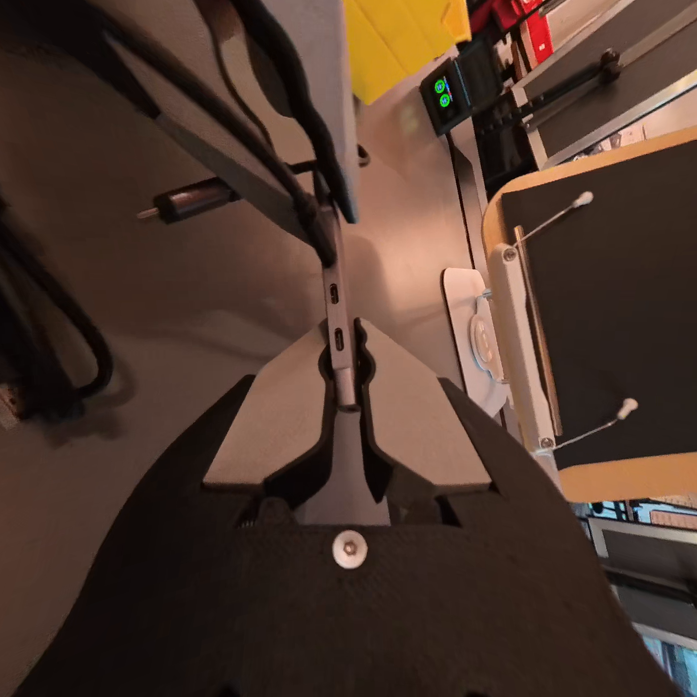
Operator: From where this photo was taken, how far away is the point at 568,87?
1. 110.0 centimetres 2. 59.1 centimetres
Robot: 2.
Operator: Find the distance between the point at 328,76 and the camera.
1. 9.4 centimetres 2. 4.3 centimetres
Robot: 1.
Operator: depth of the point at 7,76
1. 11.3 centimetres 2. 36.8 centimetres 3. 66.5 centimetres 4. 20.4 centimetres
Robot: 1.
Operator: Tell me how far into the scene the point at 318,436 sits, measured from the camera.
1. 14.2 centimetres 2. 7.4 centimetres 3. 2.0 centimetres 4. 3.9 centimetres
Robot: 2.
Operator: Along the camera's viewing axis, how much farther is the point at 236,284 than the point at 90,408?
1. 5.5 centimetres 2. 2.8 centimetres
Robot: 1.
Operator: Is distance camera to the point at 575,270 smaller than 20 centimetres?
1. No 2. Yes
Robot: 1.
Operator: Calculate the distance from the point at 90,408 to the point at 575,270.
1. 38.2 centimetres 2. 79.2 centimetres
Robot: 1.
